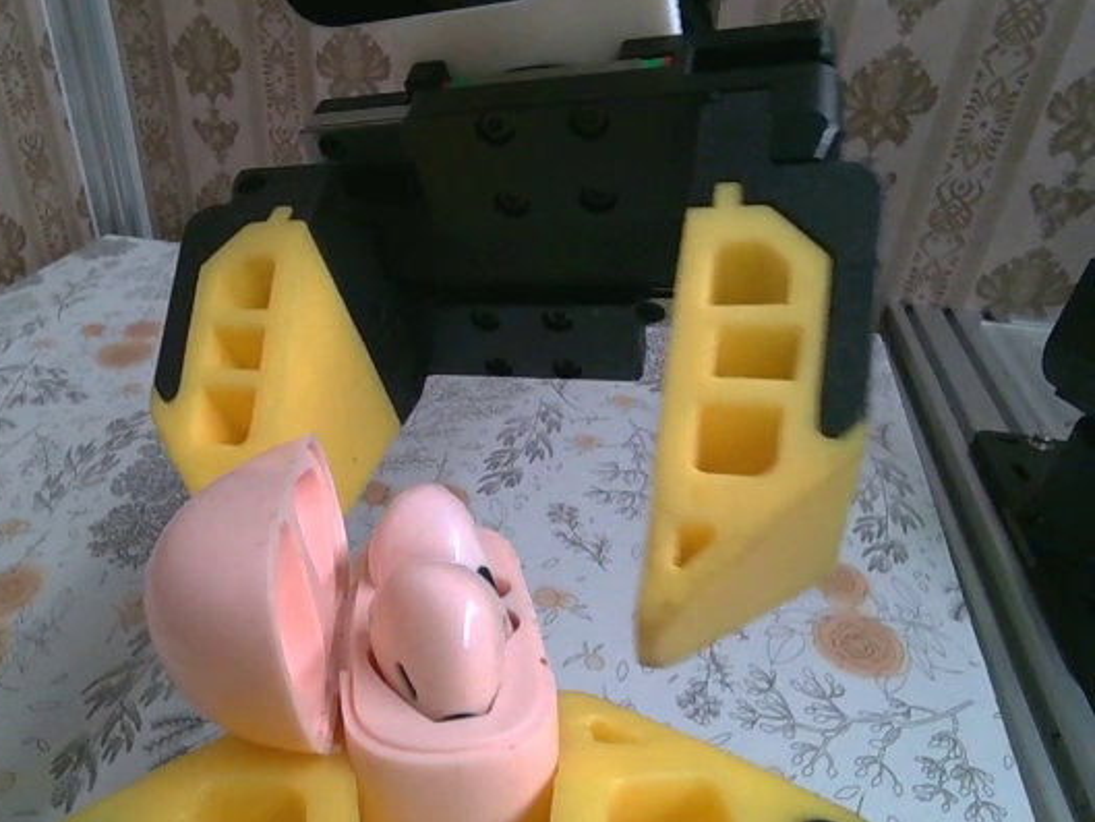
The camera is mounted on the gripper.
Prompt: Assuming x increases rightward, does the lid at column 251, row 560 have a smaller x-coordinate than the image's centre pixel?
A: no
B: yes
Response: B

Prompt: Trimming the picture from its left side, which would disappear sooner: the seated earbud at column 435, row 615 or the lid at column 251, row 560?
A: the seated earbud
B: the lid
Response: B

